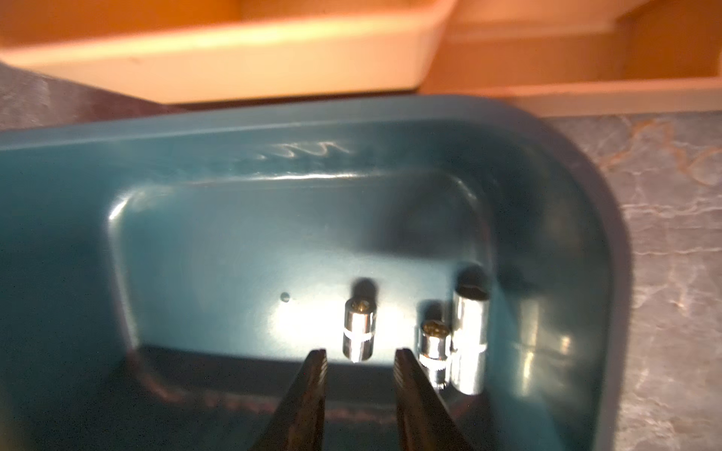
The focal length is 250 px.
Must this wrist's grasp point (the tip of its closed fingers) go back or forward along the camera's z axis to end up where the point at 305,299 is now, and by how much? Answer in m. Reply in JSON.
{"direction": "forward", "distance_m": 0.051}

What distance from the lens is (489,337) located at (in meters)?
0.12

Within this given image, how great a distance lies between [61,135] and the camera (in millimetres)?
79

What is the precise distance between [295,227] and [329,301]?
0.143 feet

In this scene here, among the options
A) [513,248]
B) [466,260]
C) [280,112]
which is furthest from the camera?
[466,260]

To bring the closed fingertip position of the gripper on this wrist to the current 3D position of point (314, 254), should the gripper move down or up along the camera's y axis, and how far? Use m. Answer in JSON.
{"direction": "up", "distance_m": 0.034}

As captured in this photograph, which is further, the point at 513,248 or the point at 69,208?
the point at 69,208

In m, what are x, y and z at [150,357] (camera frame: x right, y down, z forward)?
(-0.137, 0.084, 0.168)

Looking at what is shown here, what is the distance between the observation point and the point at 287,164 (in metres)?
0.13

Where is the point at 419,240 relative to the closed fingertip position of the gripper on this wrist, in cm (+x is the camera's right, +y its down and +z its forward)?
(3.2, -4.2, 3.6)

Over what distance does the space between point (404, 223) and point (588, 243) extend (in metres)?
0.07

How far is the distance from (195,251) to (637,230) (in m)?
0.23

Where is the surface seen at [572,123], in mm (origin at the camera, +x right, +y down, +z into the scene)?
(99, -41, 115)

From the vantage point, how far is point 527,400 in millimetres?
102

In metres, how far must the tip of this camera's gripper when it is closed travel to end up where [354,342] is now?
0.05

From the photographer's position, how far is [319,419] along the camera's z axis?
0.282 feet

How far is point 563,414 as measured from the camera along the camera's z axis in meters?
0.08

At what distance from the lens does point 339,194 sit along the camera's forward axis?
0.434 ft

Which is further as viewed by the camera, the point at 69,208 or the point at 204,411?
the point at 204,411

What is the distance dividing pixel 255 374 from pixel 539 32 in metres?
0.22

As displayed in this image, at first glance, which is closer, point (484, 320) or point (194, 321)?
point (484, 320)

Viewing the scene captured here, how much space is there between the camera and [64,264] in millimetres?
137

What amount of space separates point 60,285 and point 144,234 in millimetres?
43

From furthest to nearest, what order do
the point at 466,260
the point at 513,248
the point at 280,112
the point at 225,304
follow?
the point at 225,304, the point at 466,260, the point at 513,248, the point at 280,112

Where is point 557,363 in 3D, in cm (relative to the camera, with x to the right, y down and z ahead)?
(6.7, 4.4, 8.4)

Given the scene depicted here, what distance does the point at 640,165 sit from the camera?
114mm

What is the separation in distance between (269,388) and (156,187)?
132 mm
